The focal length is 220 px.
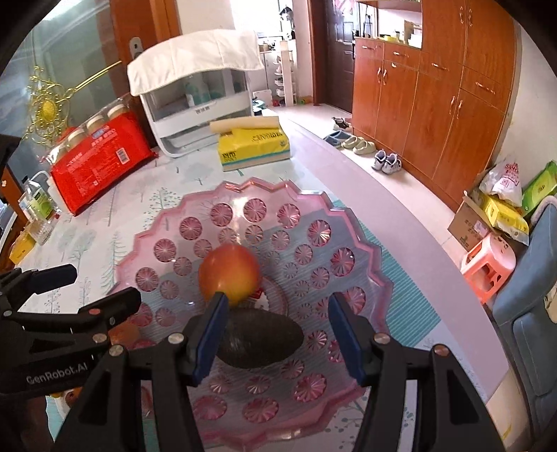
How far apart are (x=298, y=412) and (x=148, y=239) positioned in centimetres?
23.6

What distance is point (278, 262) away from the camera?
25.0cm

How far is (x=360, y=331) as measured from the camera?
78 mm

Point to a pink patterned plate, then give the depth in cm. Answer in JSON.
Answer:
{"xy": [161, 223], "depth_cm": 23.8}

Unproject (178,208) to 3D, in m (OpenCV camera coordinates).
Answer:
(-0.125, -0.023, 0.250)

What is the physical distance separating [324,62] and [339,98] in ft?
2.003

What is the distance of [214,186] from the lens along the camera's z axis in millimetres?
379

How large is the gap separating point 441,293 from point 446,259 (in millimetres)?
58

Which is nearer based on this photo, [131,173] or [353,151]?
[131,173]

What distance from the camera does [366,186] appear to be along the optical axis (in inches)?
13.61

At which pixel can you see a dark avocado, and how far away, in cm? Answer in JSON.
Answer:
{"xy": [259, 337], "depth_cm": 15.6}

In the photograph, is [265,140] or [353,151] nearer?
[265,140]

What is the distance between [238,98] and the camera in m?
0.441

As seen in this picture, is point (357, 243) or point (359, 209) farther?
point (359, 209)

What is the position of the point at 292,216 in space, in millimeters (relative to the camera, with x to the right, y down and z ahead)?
(17, -12, 252)

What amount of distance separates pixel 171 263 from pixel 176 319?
69 millimetres

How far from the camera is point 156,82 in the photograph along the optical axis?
1.025 ft

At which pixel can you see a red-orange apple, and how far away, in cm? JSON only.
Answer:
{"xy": [230, 272], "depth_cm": 18.7}

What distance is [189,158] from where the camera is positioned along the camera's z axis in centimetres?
47.1

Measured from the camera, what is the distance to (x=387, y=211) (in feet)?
1.003
